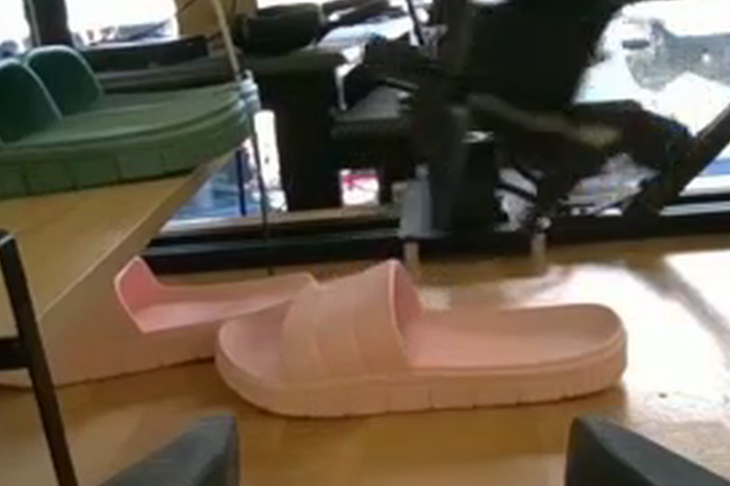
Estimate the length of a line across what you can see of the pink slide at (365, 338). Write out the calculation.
Actual size: about 25.2 cm
Edge pixels: (220, 348), (619, 321)
Size in the image = sqrt((619 - 220)^2 + (348 - 321)^2) = 400 px
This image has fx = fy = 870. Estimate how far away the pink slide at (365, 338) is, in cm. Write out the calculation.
Distance from the camera = focal length * actual size / size in the image = 870 * 25.2 / 400 = 54.8 cm
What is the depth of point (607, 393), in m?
0.51
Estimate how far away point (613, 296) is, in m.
0.64
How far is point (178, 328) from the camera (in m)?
0.60
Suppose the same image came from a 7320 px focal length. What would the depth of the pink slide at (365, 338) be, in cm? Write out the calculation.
Distance from the camera = focal length * actual size / size in the image = 7320 * 25.2 / 400 = 461.2 cm
